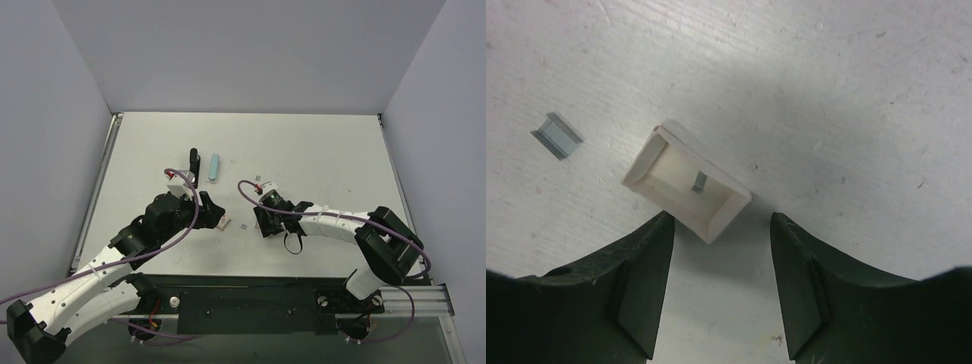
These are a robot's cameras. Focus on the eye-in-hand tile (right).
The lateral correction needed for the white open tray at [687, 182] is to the left.
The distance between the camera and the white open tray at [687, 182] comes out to 5.7 in.
